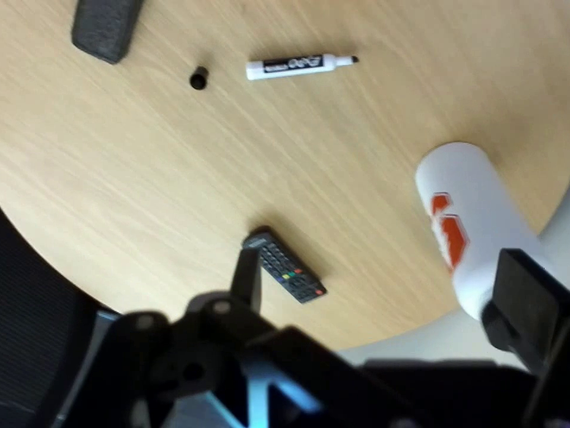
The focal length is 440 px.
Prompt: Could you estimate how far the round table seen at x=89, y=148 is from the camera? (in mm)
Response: 535 mm

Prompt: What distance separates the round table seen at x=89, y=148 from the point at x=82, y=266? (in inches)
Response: 8.4 in

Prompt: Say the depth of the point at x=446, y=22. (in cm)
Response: 44.2 cm

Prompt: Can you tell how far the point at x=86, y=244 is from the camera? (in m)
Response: 0.632 m

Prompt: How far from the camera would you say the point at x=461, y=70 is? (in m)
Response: 0.474 m

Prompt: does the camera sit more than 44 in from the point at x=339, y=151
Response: no

